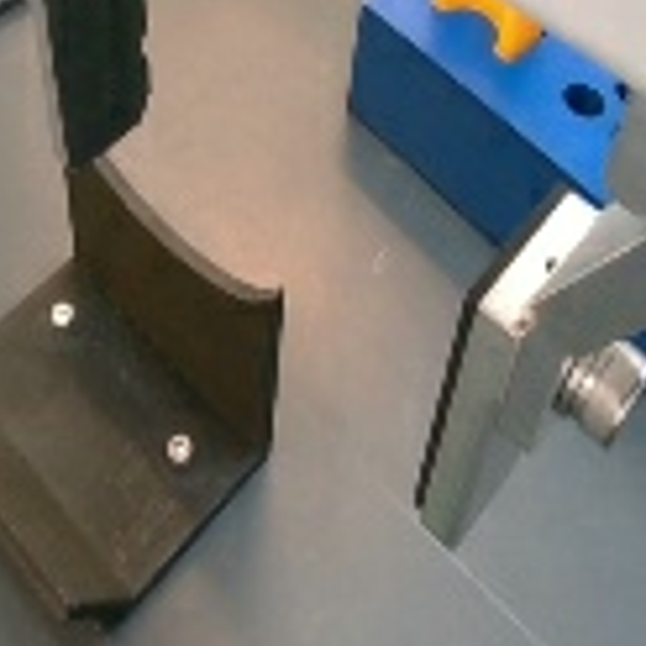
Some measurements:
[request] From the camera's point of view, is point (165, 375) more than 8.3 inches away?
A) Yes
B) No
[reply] A
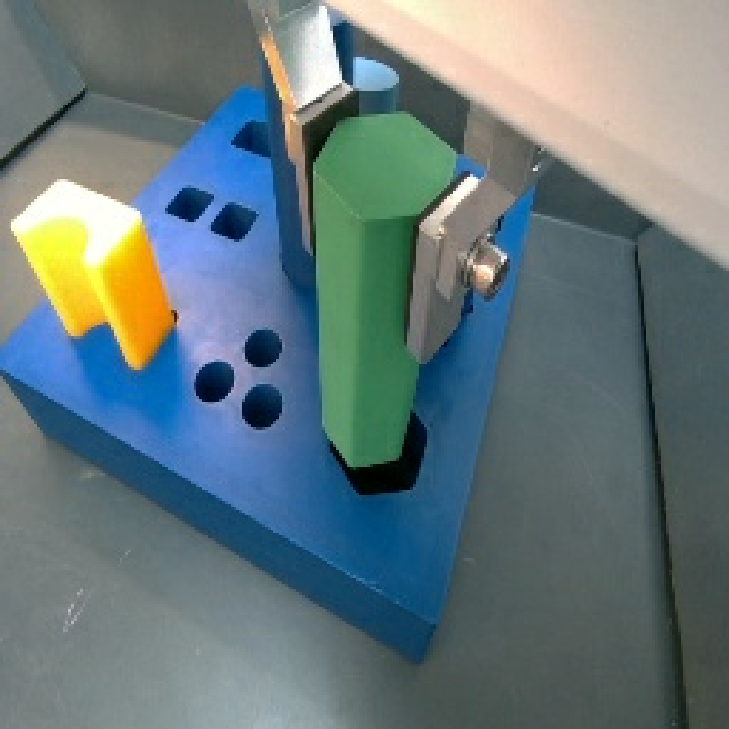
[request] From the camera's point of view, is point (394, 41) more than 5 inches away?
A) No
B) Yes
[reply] A
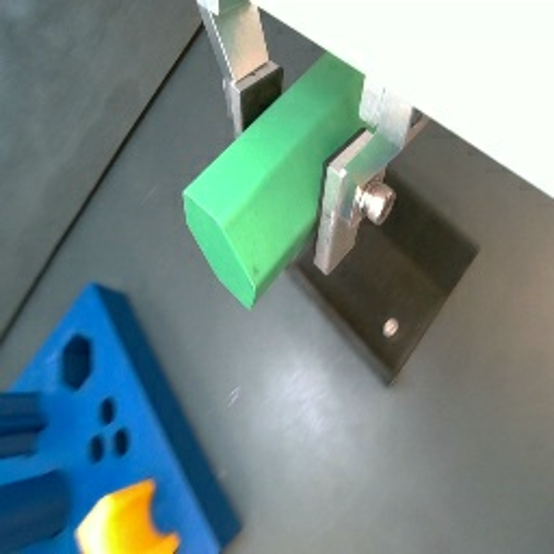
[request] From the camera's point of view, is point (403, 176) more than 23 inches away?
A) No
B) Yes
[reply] A
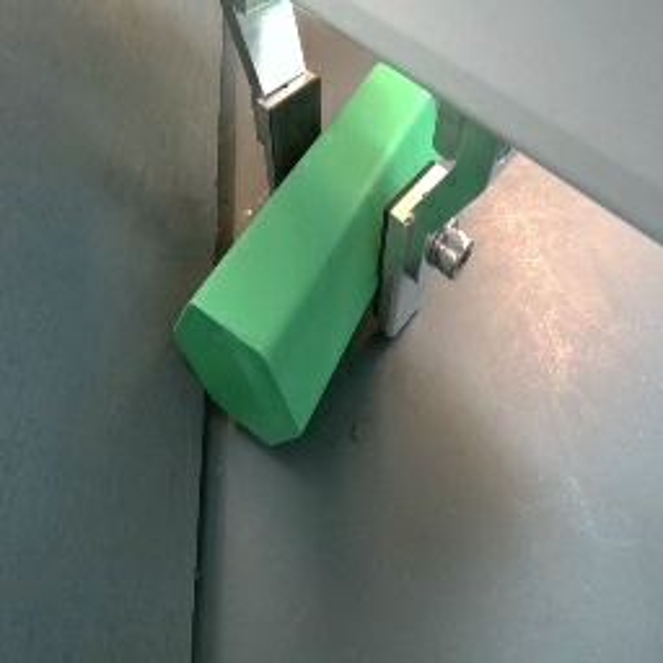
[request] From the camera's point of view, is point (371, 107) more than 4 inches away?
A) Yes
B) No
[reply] A
